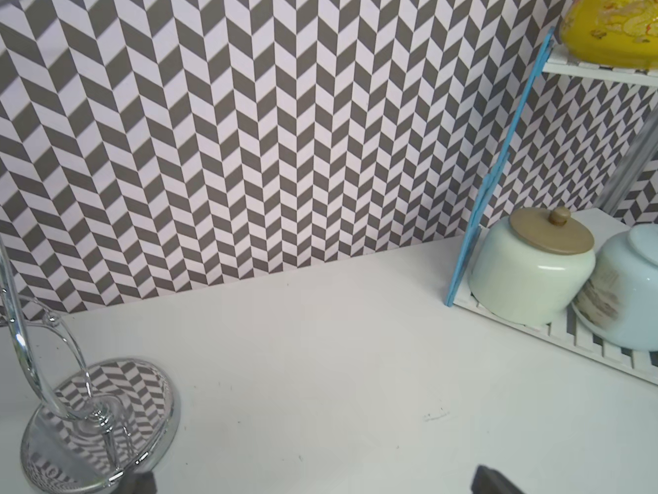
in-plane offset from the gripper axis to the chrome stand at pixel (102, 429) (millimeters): 201 left, then 186 down
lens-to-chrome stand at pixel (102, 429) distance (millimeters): 342
